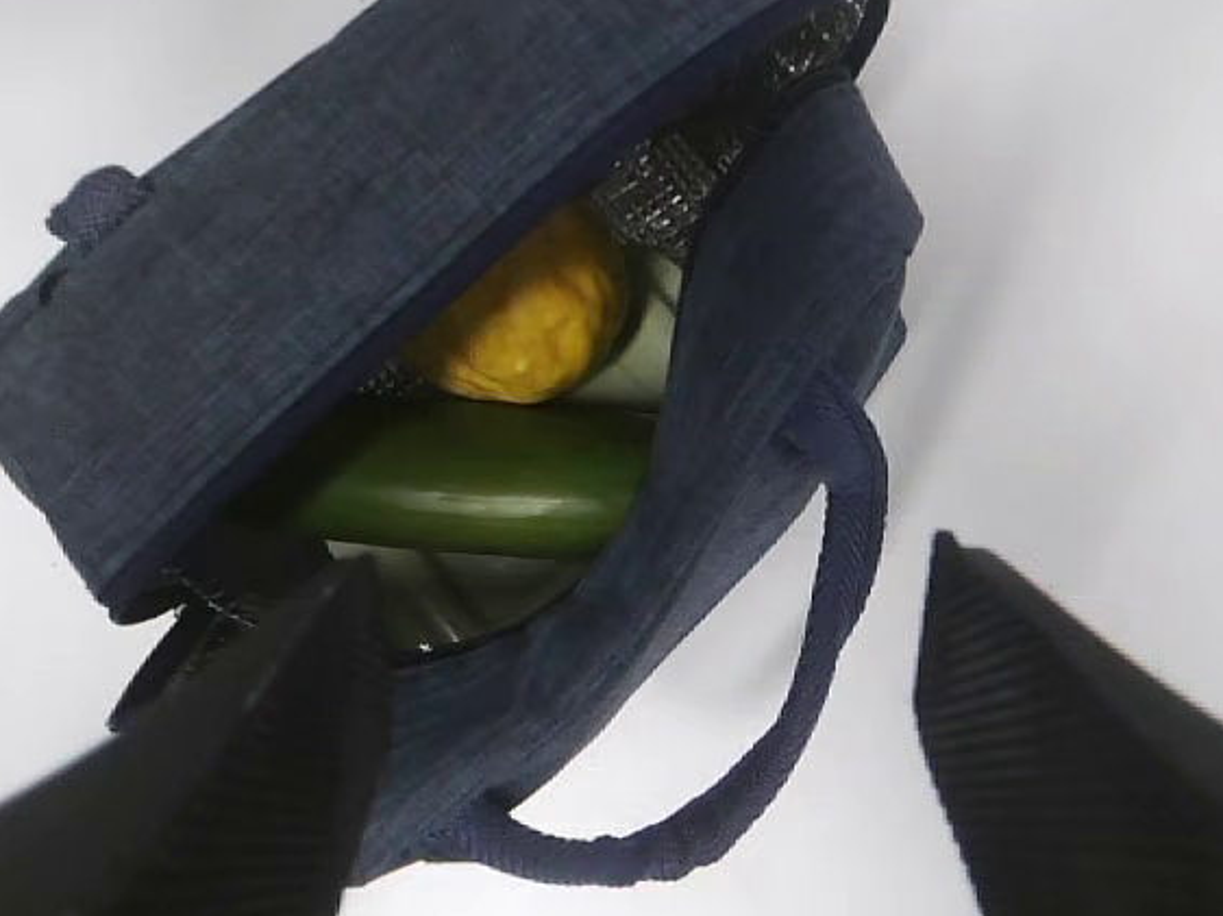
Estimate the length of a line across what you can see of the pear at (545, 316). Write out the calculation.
Actual size ≈ 6.0 cm
Endpoints: (459, 395), (624, 246)
Size in the image = √((624 - 459)² + (395 - 246)²) = 222 px
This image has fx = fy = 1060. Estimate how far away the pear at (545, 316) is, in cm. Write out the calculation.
Distance = focal length × actual size / size in the image = 1060 × 6.0 / 222 = 28.6 cm
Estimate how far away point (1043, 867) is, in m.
0.091
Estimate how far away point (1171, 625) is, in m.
0.370
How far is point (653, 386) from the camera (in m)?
0.301
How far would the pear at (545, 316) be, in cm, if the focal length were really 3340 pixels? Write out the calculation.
Distance = focal length × actual size / size in the image = 3340 × 6.0 / 222 = 90.3 cm
